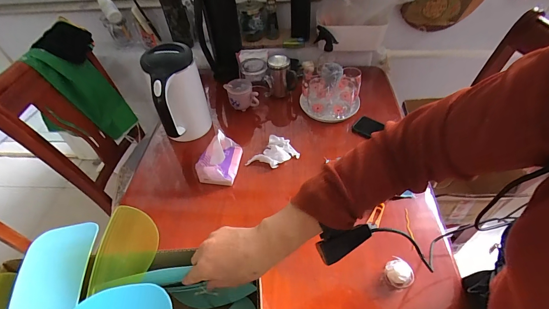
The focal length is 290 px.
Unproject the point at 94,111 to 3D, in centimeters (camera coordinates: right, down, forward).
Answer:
(-61.9, -15.0, 99.4)

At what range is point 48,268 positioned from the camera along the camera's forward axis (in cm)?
39.0

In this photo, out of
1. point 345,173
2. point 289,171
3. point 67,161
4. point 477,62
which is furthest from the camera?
point 477,62

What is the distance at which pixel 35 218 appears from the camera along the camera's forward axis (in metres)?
1.695

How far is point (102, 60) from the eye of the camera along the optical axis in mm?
1114

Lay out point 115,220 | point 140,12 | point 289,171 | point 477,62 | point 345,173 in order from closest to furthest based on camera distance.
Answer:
point 345,173, point 115,220, point 289,171, point 140,12, point 477,62

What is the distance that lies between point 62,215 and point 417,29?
2.147 meters

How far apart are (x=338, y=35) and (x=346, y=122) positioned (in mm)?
321

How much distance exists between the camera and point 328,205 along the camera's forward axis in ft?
1.111

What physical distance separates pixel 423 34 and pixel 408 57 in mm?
94

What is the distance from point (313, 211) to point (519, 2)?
3.954 ft

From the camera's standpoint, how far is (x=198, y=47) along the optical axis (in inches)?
43.02

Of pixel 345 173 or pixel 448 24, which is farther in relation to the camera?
pixel 448 24

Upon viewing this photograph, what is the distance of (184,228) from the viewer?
0.663m

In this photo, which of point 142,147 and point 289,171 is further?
point 142,147

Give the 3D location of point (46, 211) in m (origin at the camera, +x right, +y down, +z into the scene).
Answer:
(-1.362, 0.338, 1.720)

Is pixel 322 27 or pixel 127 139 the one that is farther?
pixel 127 139

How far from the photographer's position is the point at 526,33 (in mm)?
856

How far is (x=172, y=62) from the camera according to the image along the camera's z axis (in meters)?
0.717

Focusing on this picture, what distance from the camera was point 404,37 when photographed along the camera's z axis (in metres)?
1.066

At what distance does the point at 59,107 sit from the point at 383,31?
1.088 m

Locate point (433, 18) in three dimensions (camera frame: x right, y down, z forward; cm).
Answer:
(58.6, -50.1, 106.6)

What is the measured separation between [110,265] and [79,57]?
0.807 metres
